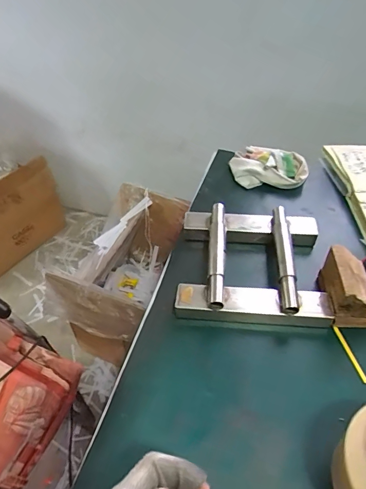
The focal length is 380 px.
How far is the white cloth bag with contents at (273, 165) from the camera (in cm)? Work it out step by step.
Edges: (228, 166), (308, 167)
Physical span ~ 14.4 cm
Span in the image = sqrt((308 - 228)**2 + (167 - 166)**2) = 80 px
Distance from the camera = focal length * physical span / span in the image = 380 * 14.4 / 80 = 68.4 cm
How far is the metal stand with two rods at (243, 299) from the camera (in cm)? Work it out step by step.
Edges: (173, 306), (330, 307)
Physical span ~ 22.1 cm
Span in the image = sqrt((330 - 173)**2 + (307 - 306)**2) = 157 px
Distance from the camera = focal length * physical span / span in the image = 380 * 22.1 / 157 = 53.5 cm
